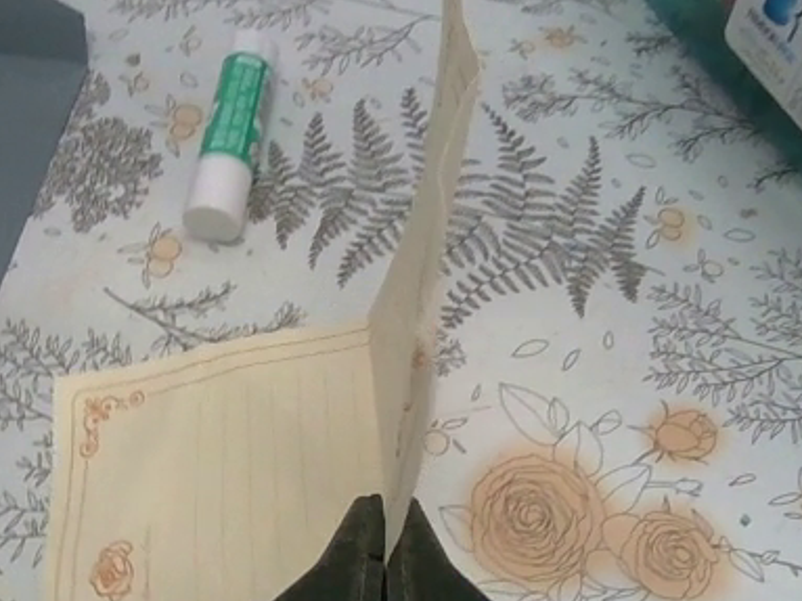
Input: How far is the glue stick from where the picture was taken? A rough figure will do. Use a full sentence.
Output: The camera sees the glue stick at a depth of 28 centimeters.
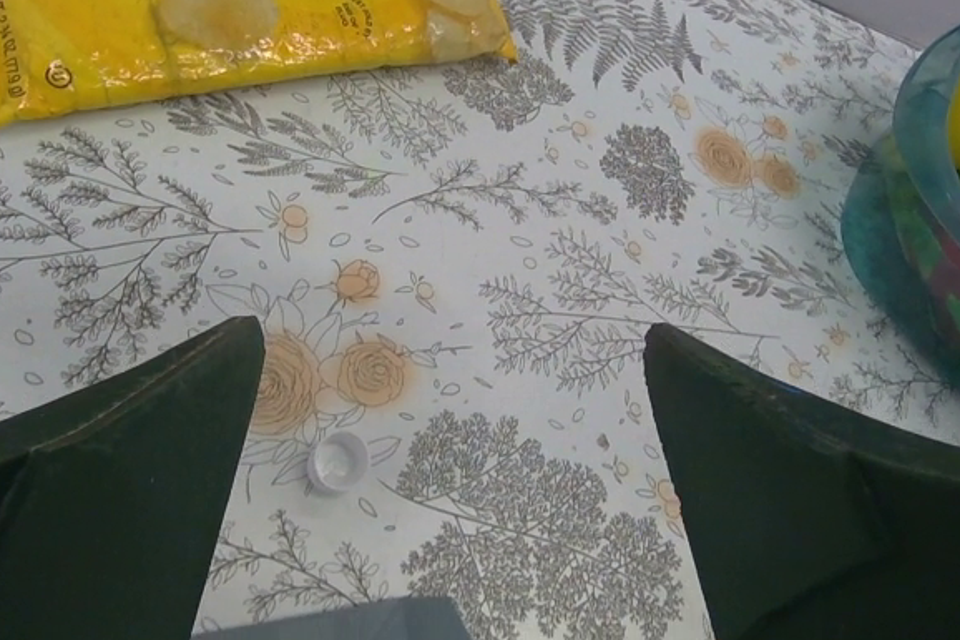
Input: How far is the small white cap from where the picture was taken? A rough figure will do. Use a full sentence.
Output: The camera sees the small white cap at a depth of 24 centimeters.
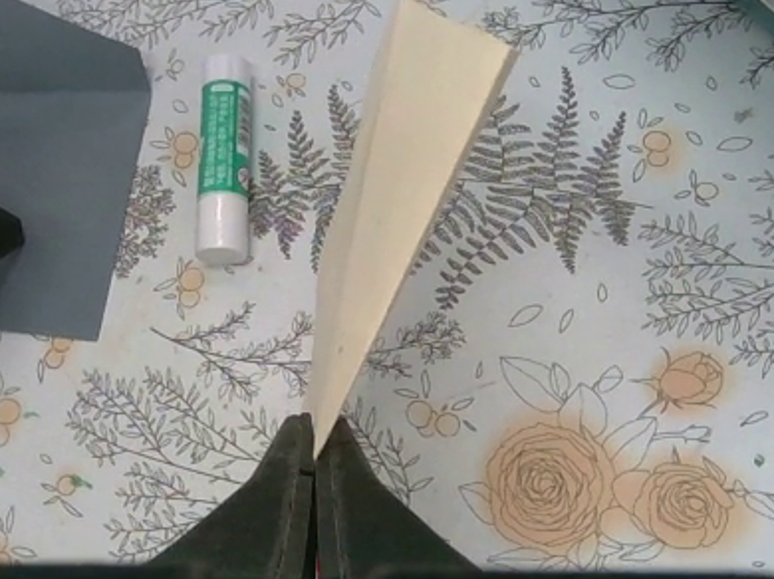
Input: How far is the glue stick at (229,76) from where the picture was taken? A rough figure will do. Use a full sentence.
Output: The camera sees the glue stick at (229,76) at a depth of 30 centimeters.
